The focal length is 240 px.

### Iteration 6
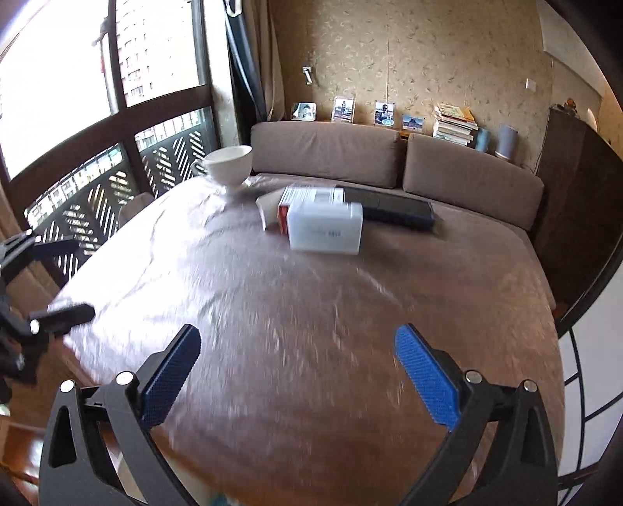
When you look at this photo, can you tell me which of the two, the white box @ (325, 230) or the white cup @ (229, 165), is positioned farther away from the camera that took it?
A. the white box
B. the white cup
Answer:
B.
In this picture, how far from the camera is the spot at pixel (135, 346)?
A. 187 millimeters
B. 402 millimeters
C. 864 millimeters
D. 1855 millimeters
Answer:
A.
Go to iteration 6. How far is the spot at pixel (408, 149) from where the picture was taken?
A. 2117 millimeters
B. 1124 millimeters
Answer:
B.

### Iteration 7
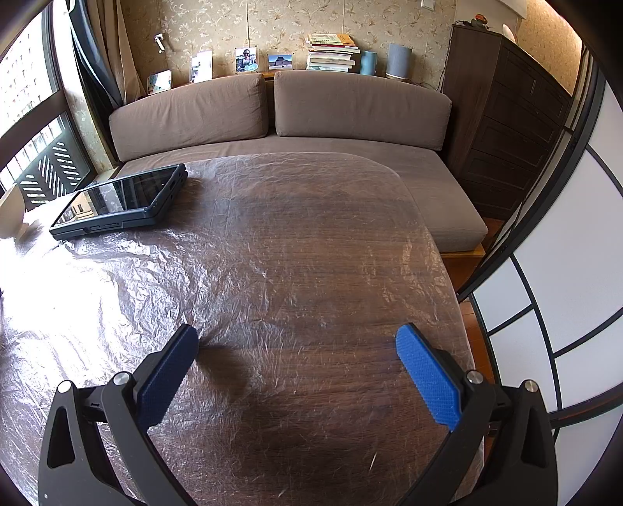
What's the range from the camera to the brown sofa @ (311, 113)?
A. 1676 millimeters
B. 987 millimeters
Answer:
B.
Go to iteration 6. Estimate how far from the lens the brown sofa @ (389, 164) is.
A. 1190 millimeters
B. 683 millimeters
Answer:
A.
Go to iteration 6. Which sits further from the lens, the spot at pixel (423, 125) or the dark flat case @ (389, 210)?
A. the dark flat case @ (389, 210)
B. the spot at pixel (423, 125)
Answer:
B.
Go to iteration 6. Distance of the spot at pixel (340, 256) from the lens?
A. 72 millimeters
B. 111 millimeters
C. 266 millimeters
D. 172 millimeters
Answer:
C.
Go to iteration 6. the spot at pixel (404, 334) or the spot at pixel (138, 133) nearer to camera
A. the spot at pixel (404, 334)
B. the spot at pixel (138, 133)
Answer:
A.
